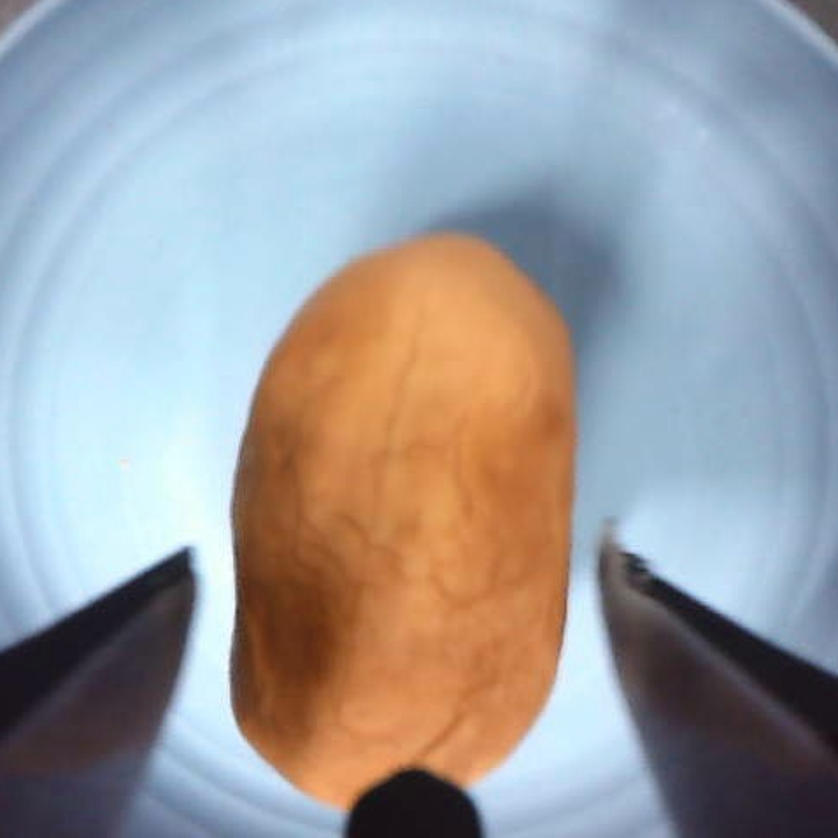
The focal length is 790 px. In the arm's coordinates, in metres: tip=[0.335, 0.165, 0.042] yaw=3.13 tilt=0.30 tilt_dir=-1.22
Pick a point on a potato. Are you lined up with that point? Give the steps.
Potato: at (405, 595)
Where the gripper would land: (400, 567)
Gap right in the picture ≈ 0.004 m
Gap up in the picture ≈ 0.005 m, after correcting for the viewing angle (in raw pixels, the point is below the landing spot)
Picture right, in the arm's axes = (cos(yaw), sin(yaw)) = (cos(3.13), sin(3.13)) = (-1.000, 0.012)
Picture up, in the arm's axes = (-sin(yaw), cos(yaw)) = (-0.012, -1.000)
Move = gap right × picture right + gap up × picture up = 0.004 × (-1.000, 0.012) + 0.005 × (-0.012, -1.000) = (-0.004, -0.005) m
Target = tip + move = (0.335, 0.165) + (-0.004, -0.005) = (0.331, 0.160) m
Length of the move = √((-0.004)² + (-0.005)²) = 0.006 m
Lined up (within 0.02 m)? 0.006 < 0.02, so yes
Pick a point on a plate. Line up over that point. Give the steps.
Plate: at (39, 347)
Where the gripper would land: (400, 567)
Gap right in the picture ≈ -0.074 m
Gap up in the picture ≈ 0.036 m
Picture right, in the arm's axes = (cos(yaw), sin(yaw)) = (cos(3.13), sin(3.13)) = (-1.000, 0.012)
Picture up, in the arm's axes = (-sin(yaw), cos(yaw)) = (-0.012, -1.000)
Move = gap right × picture right + gap up × picture up = -0.074 × (-1.000, 0.012) + 0.036 × (-0.012, -1.000) = (0.074, -0.037) m
Target = tip + move = (0.335, 0.165) + (0.074, -0.037) = (0.409, 0.128) m
Length of the move = √(0.074² + (-0.037)²) = 0.083 m
Lined up before the move (within 0.02 m)? 0.083 ≥ 0.02, so no
